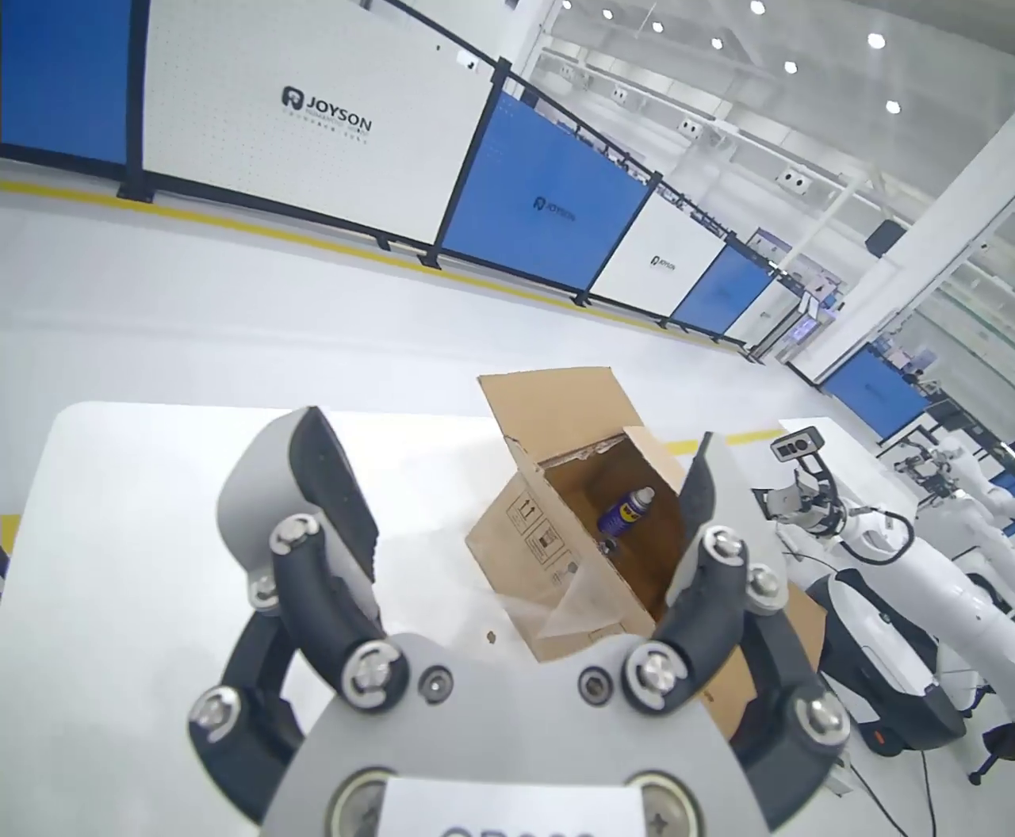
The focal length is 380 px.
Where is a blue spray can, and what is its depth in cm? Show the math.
Location: (622, 515)
Edges: (602, 532), (652, 489)
Apparent size = sqrt((652 - 602)**2 + (532 - 489)**2) = 66 px
Actual size ~ 9.7 cm
Distance = focal length * actual size / apparent size = 380 * 9.7 / 66 = 55.8 cm
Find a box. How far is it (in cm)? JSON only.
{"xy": [523, 539], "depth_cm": 41.8}
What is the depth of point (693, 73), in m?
5.767
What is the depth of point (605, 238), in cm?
296.0
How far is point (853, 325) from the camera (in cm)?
532.8
